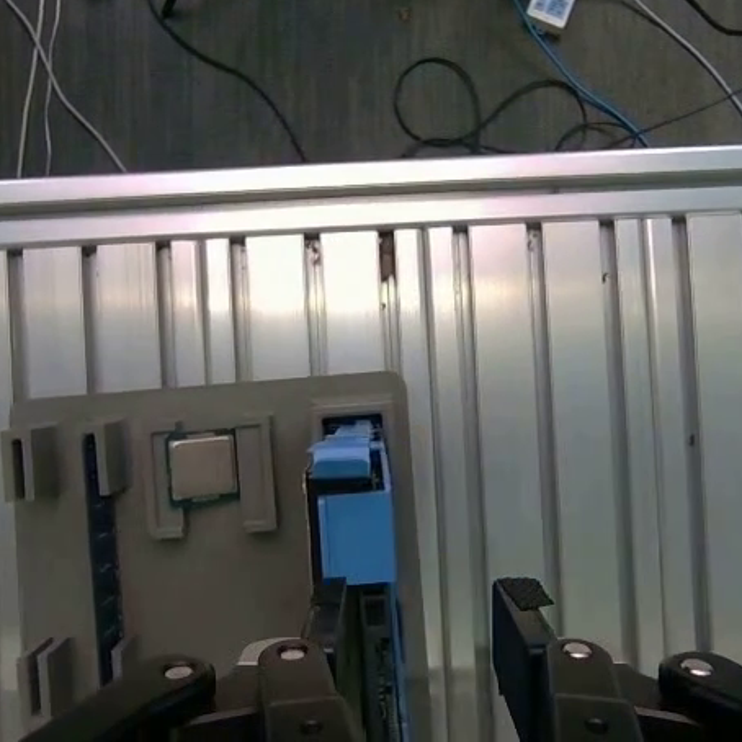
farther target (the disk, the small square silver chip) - the small square silver chip
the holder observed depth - 334 mm
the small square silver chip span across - 32 mm
